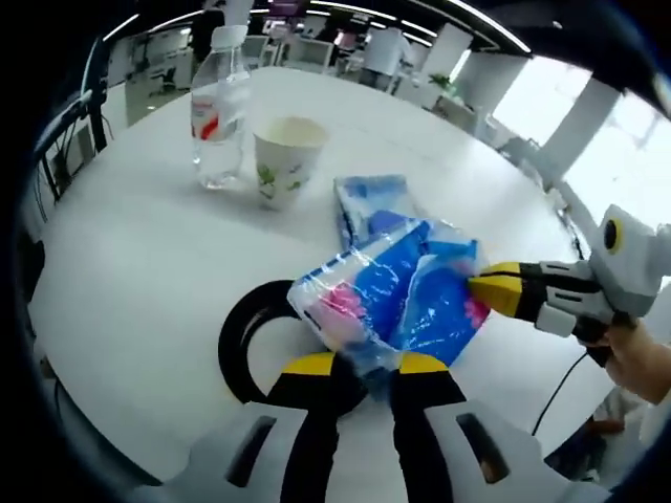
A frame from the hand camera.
the surface at (463,257) or the surface at (444,138) farther away:
surface at (444,138)
the surface at (217,354) or the surface at (291,78) farther away:
surface at (291,78)
the surface at (171,329) or the surface at (324,171) farther away:
surface at (324,171)
